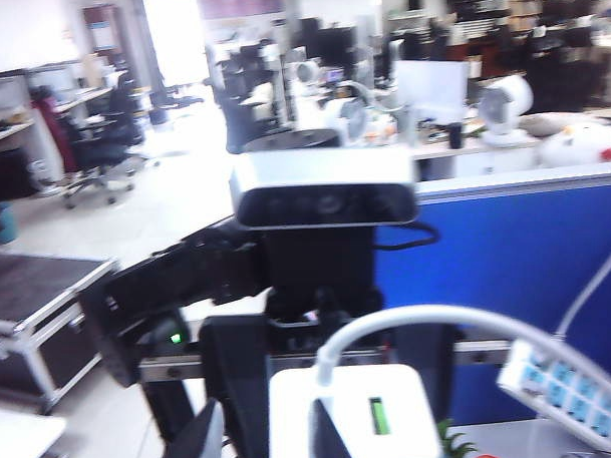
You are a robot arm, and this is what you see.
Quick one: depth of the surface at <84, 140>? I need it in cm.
390 centimeters
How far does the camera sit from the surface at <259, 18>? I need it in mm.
4546 millimeters
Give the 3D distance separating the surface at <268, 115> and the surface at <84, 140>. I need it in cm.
164 centimeters
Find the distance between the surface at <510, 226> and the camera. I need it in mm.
646 millimeters
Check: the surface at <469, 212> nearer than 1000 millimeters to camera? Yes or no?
yes
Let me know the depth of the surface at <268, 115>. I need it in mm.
3515 millimeters
